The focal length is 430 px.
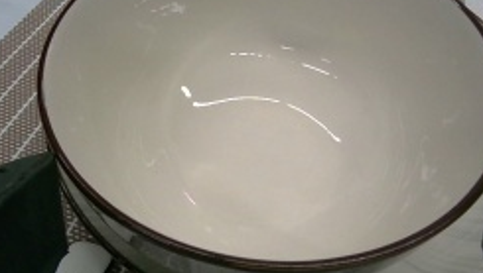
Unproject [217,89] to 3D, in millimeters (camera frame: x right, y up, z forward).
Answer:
(-10, 20, 186)

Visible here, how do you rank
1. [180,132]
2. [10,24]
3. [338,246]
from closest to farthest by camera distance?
[338,246] < [180,132] < [10,24]

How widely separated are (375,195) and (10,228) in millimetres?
125

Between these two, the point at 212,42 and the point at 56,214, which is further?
the point at 212,42

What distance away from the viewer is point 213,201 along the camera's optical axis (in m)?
0.159

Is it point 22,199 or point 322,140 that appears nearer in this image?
point 22,199

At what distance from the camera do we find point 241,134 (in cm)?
17.7

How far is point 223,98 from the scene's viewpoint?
0.606 ft

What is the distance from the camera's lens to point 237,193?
6.35 inches

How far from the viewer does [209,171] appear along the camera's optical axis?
0.166 meters

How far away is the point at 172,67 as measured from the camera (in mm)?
182

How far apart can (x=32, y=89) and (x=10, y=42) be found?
37 millimetres

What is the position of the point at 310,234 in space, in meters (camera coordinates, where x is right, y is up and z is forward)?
(0.024, -0.035, 0.151)

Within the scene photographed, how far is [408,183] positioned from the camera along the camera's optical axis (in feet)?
0.501

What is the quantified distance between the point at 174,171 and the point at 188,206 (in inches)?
0.63

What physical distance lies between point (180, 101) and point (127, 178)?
4.3 centimetres

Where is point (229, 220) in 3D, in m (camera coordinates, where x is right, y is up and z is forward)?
(-0.004, -0.031, 0.154)

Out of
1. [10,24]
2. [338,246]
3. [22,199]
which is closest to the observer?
[22,199]

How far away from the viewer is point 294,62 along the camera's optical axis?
191mm

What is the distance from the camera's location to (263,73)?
0.624ft

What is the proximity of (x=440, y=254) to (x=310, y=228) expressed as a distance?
0.139ft

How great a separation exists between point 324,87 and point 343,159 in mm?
35

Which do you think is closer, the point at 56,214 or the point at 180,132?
the point at 56,214
